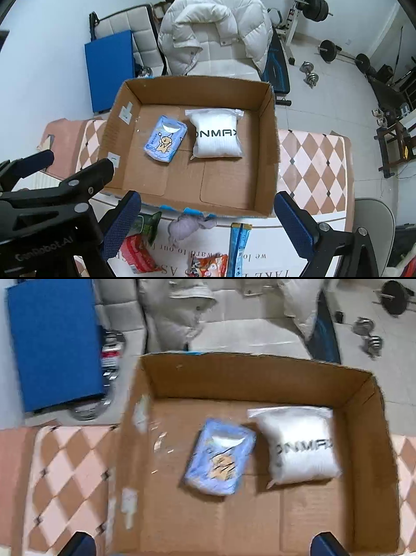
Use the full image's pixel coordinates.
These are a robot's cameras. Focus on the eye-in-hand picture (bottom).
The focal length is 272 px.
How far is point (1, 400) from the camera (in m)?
0.66
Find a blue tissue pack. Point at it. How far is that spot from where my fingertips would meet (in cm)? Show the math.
Where the fingertips would meet: pixel (203, 524), depth ≈ 13.1 cm
Blue tissue pack: pixel (220, 457), depth ≈ 36.6 cm
Ahead = object depth − fingertip depth = 36.6 − 13.1 = 23.5 cm
Right of the fingertips ≈ 2.3 cm
Down from the fingertips ≈ -3.0 cm
Straight-line distance = √(ahead² + right² + down²) = √(23.5² + 2.3² + (-3.0)²) = 23.8 cm
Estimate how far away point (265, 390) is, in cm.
39.4
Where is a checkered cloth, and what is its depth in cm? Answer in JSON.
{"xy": [60, 474], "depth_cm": 40.0}
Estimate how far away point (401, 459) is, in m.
0.40
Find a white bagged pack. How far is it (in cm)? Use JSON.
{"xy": [303, 445], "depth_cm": 34.0}
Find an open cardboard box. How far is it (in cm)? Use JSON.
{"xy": [371, 474], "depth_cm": 32.2}
